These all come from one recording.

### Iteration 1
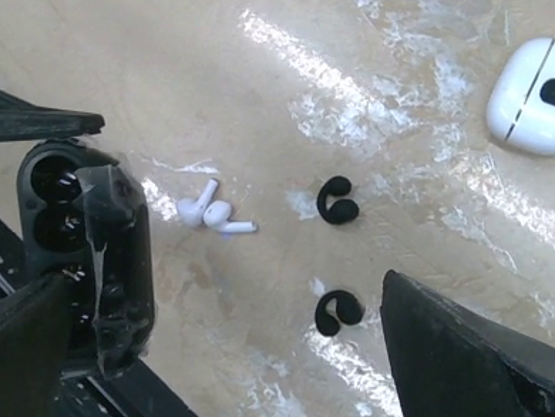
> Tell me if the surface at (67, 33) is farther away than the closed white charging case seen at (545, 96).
yes
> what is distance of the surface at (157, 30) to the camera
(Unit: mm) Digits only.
359
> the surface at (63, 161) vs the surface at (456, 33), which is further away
surface at (456, 33)
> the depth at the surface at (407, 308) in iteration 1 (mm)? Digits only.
128

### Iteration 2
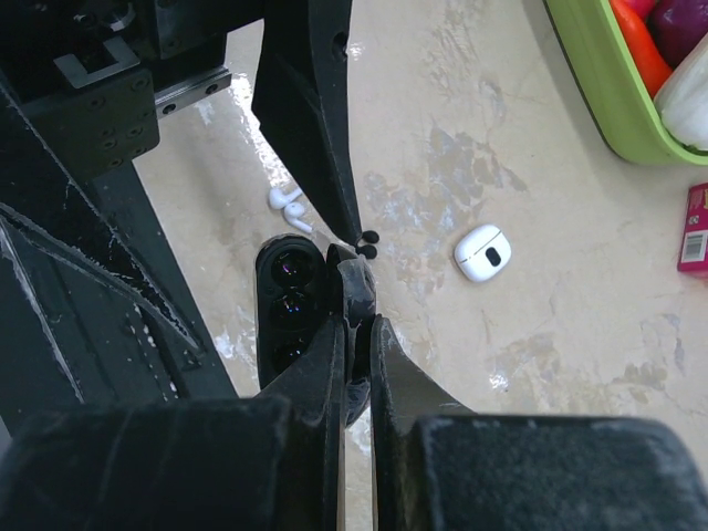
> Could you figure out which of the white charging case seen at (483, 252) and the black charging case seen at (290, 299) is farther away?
white charging case
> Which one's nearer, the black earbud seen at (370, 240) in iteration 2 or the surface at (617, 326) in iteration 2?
black earbud seen at (370, 240) in iteration 2
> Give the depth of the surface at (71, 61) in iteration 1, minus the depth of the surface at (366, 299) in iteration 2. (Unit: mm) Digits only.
241
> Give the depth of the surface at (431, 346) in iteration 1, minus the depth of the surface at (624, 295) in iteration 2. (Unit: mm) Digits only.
-356
